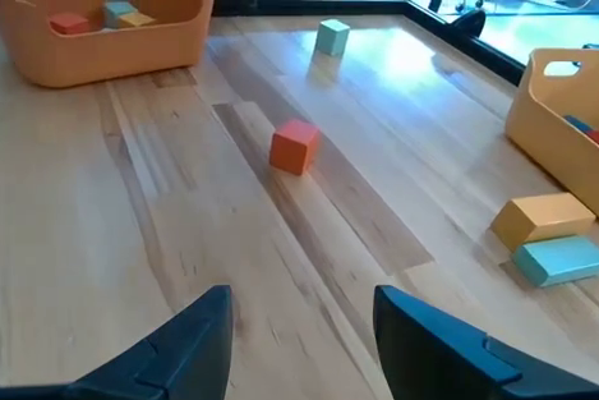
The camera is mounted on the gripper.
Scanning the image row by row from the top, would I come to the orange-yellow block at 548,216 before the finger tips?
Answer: Yes.
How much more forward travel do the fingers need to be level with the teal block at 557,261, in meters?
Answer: Looks like 0.165 m.
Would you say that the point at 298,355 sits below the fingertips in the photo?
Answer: Yes.
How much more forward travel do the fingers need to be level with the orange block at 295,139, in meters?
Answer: Looks like 0.229 m.
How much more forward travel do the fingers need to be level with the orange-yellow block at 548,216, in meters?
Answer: Looks like 0.187 m.
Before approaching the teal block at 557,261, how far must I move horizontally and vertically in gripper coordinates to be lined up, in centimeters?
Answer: The gripper should go 18.9 cm right and 6.4 cm down.
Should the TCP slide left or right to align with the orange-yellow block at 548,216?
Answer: I'd say right.
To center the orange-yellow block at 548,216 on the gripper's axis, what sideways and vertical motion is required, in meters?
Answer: Shift 0.191 m right and 0.038 m down.
